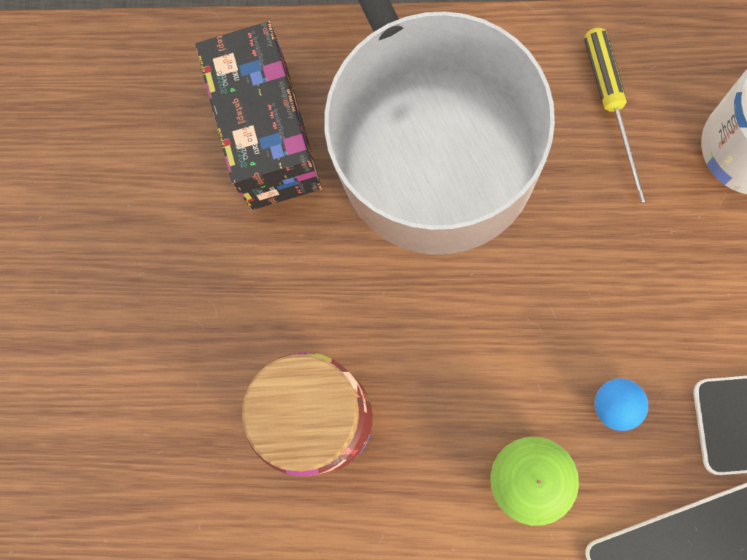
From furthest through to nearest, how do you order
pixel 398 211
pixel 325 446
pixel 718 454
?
pixel 398 211 → pixel 718 454 → pixel 325 446

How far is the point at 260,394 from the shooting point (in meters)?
0.642

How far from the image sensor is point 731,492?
70.3 cm

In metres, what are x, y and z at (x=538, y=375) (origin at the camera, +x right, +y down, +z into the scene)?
(0.132, 0.076, 0.738)

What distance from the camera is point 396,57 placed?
75.4cm

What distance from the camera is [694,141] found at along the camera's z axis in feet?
2.510

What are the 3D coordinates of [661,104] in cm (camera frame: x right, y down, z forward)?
(24.0, -14.7, 77.3)

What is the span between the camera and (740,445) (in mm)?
709

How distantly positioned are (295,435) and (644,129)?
1.271 feet

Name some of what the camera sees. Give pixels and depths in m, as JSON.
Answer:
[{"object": "box", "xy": [257, 116], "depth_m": 0.712}, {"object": "jar", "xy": [306, 415], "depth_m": 0.637}]

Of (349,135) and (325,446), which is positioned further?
(349,135)

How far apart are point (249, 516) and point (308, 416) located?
0.473 feet

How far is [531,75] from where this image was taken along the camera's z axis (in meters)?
0.705

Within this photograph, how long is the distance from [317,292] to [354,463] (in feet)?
0.464

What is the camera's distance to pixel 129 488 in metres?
0.743

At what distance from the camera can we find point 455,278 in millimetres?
757

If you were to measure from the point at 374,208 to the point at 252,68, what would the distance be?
15.4 centimetres

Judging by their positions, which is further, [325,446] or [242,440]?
[242,440]
